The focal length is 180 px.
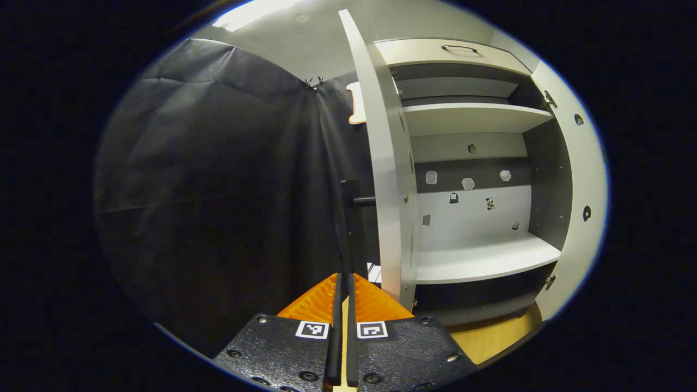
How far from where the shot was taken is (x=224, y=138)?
34.3cm

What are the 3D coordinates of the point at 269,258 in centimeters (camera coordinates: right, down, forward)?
(-25.8, 22.2, 49.4)

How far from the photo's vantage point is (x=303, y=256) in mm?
667

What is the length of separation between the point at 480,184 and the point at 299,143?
28.58 inches

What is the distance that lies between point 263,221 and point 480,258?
2.213ft

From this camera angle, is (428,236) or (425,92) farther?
(428,236)

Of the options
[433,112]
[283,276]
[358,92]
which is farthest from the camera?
[358,92]

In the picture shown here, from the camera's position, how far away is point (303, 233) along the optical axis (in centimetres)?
69.0

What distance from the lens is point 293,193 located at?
636 mm

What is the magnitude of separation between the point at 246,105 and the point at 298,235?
567mm

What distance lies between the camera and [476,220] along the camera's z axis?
1.628ft

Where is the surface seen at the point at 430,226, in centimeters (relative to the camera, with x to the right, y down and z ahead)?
(29.3, 11.5, 57.4)

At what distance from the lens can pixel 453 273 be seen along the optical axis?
356 millimetres

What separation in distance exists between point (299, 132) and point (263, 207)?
410mm

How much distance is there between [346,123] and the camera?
78.8 cm

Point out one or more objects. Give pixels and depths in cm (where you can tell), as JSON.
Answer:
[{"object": "handle", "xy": [459, 47]}, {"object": "grey shoe cabinet", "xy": [479, 256], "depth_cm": 39.7}]

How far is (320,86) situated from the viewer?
0.807m

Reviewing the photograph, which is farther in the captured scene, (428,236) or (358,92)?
(358,92)
